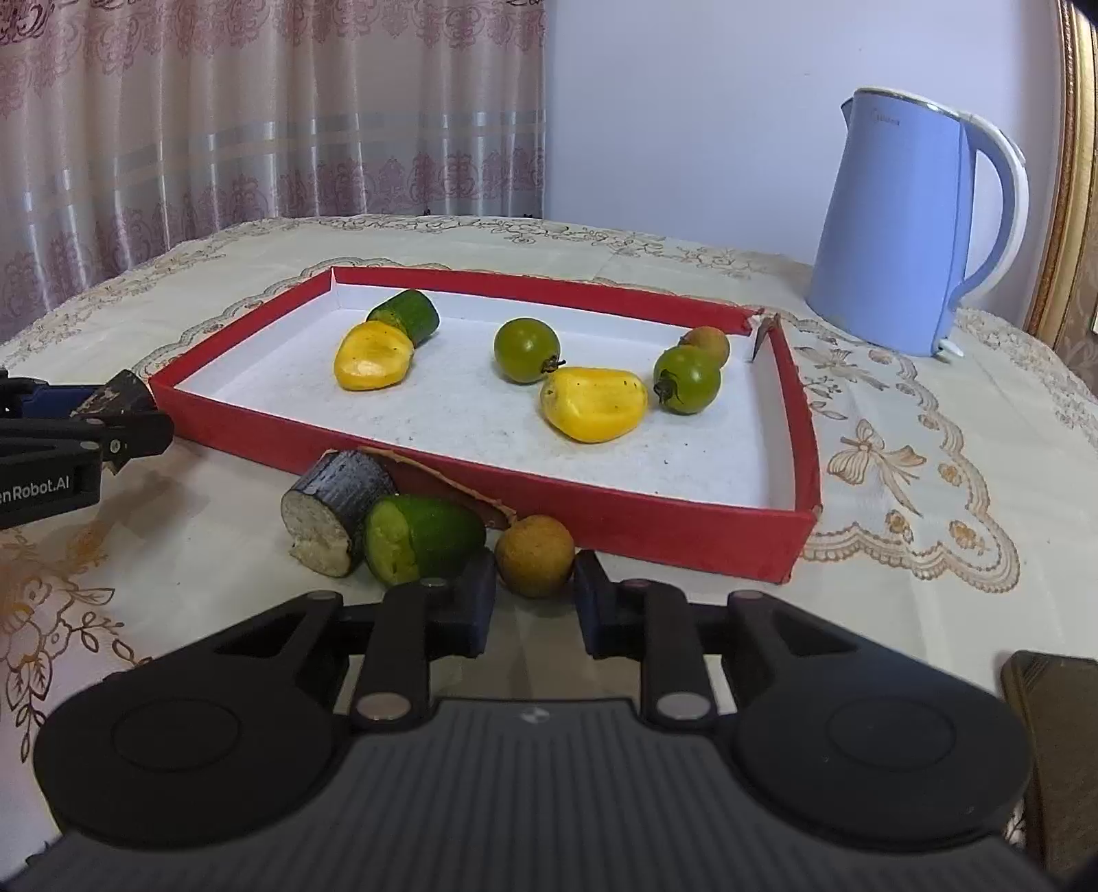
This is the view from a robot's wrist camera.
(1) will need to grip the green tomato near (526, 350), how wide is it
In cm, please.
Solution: I'd estimate 3.5 cm.
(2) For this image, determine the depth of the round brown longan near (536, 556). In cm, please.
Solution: That's 13.6 cm.
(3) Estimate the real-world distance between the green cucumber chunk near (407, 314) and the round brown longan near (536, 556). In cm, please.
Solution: About 19.9 cm apart.
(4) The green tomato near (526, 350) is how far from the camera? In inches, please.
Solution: The depth is 10.3 in.
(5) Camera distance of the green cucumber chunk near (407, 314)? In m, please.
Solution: It's roughly 0.289 m from the lens.
